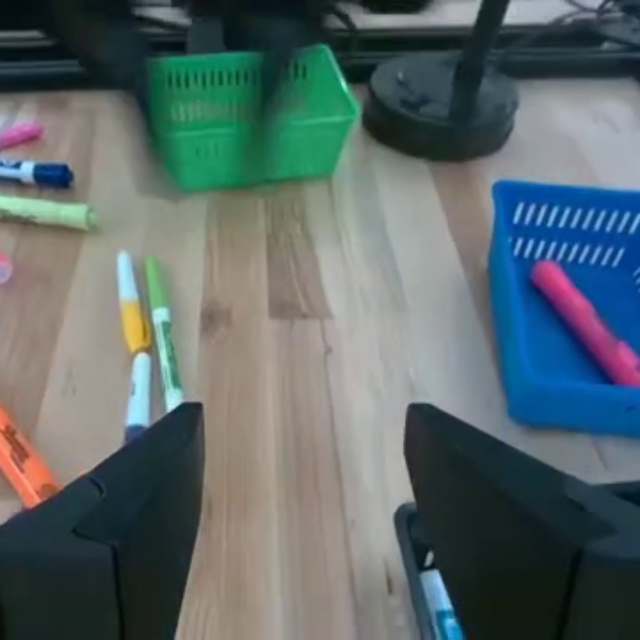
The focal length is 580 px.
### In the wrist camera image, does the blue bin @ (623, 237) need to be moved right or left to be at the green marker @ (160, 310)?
Left

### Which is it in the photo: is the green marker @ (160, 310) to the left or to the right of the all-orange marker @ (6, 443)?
Right

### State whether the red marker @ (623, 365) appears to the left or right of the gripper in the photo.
Right

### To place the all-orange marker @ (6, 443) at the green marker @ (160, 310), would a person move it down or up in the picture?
Up

